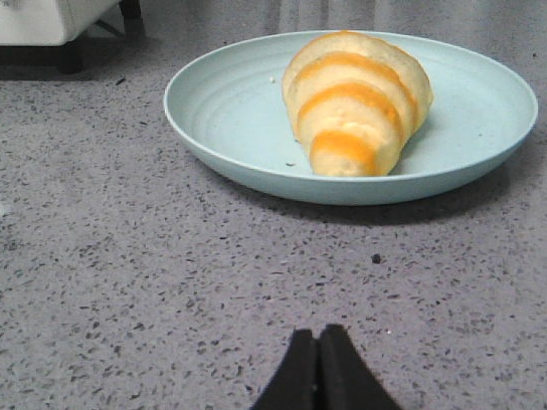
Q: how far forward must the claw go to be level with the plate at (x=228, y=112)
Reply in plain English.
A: The along-axis distance from the fingertips to the plate at (x=228, y=112) works out to 210 millimetres.
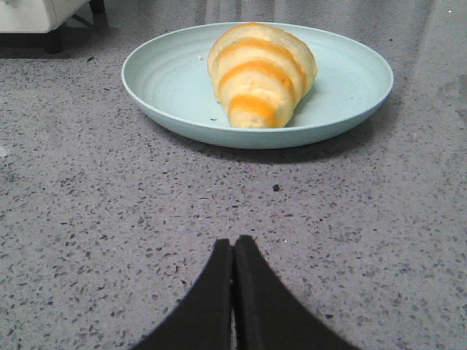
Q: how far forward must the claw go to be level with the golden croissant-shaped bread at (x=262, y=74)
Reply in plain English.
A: The along-axis distance from the fingertips to the golden croissant-shaped bread at (x=262, y=74) works out to 141 millimetres.
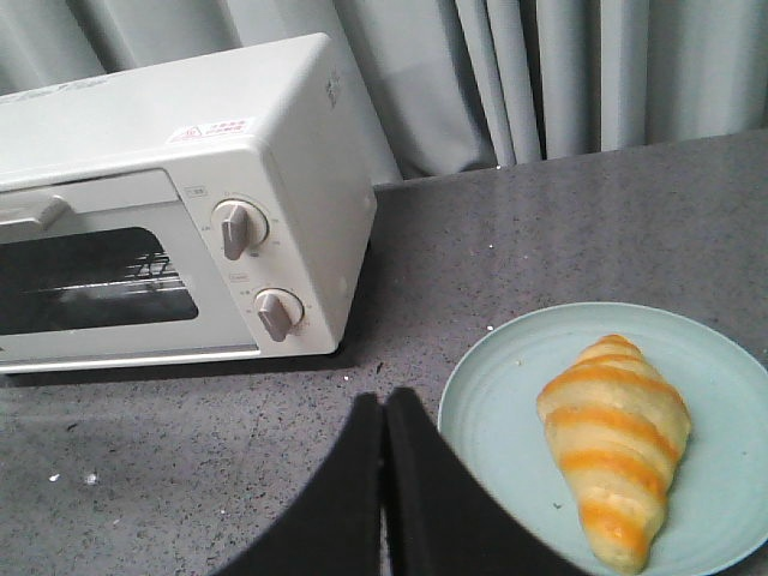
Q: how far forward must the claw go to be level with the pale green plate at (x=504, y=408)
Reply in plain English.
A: The along-axis distance from the fingertips to the pale green plate at (x=504, y=408) works out to 243 millimetres.
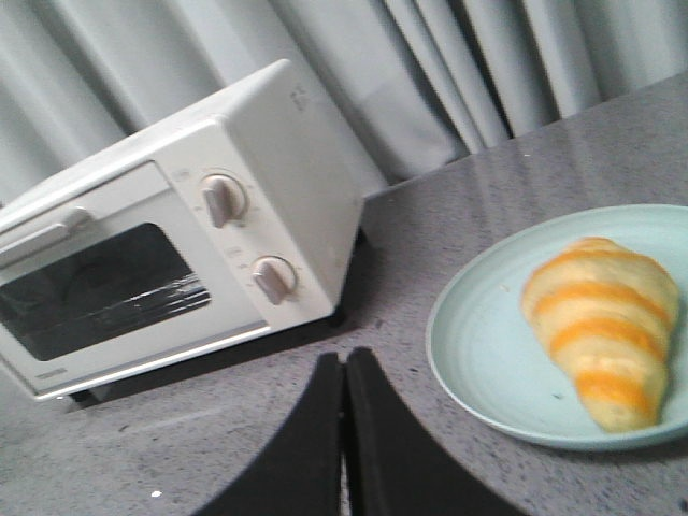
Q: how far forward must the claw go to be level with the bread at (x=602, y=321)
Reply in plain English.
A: The along-axis distance from the fingertips to the bread at (x=602, y=321) works out to 142 millimetres.
